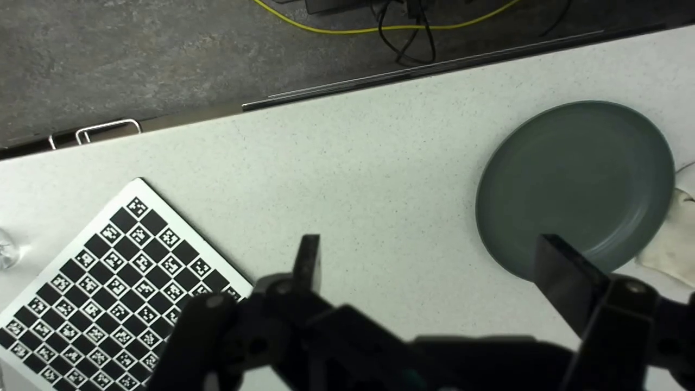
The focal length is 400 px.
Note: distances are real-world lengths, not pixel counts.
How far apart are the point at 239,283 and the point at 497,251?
37.6cm

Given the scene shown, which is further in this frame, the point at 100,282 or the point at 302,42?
the point at 302,42

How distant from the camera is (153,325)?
612 mm

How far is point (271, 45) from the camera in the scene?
1.377 m

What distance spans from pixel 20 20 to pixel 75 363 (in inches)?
51.53

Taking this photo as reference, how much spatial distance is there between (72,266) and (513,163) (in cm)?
64.9

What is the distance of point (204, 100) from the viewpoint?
143.7 cm

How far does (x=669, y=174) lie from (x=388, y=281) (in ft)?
1.308

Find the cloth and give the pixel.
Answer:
(673, 239)

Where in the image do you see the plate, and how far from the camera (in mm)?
(575, 180), 543 mm

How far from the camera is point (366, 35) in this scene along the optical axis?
1.363 metres

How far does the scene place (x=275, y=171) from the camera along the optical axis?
1.803ft

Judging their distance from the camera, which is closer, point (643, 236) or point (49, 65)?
point (643, 236)

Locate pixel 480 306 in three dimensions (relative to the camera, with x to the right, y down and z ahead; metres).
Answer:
(0.205, 0.171, 0.619)

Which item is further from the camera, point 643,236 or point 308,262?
point 643,236

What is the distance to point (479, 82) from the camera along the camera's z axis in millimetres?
507

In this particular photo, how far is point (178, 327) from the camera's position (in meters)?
0.099

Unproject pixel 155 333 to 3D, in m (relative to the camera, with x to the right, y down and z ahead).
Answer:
(-0.299, 0.213, 0.616)

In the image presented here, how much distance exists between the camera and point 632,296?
110 mm
